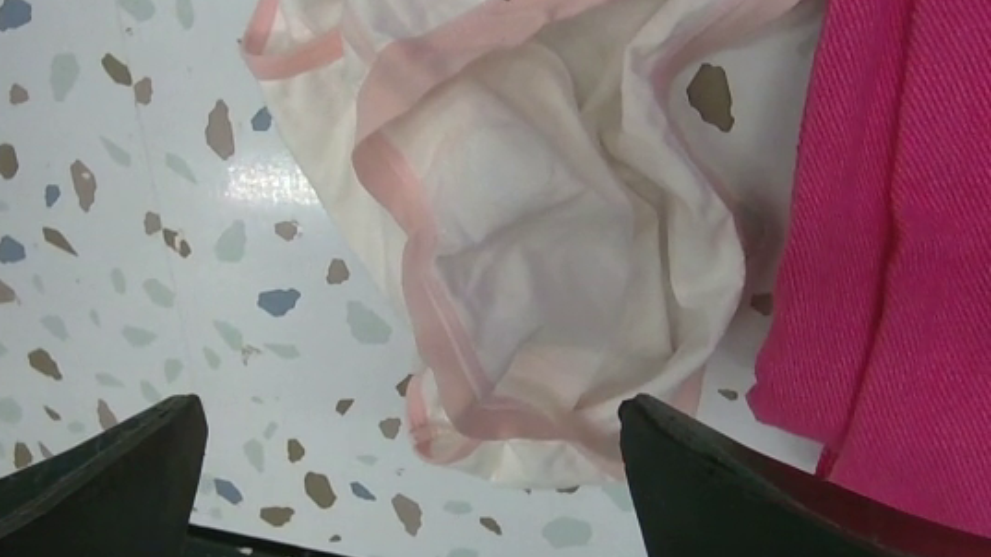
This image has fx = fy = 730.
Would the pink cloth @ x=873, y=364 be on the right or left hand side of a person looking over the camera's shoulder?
right
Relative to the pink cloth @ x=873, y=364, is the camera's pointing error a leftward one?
yes
